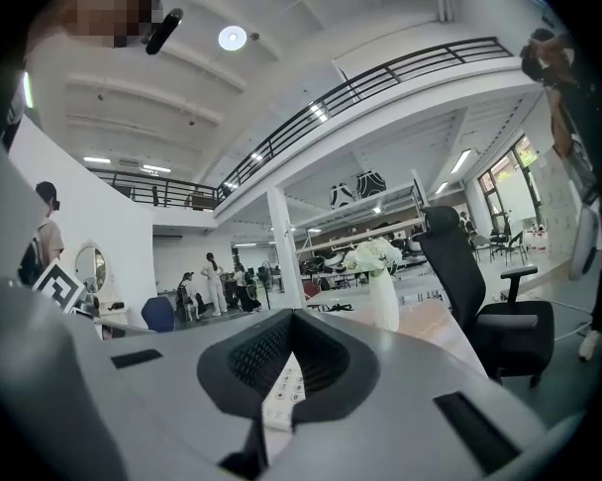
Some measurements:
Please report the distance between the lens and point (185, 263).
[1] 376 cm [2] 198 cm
[1]
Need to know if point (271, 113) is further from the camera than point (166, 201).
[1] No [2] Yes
[2]
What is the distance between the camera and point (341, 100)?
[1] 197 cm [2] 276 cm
[1]
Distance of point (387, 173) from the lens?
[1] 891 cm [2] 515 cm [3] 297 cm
[3]
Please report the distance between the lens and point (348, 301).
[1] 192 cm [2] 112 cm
[1]
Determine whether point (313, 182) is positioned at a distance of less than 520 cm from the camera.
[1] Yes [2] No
[1]
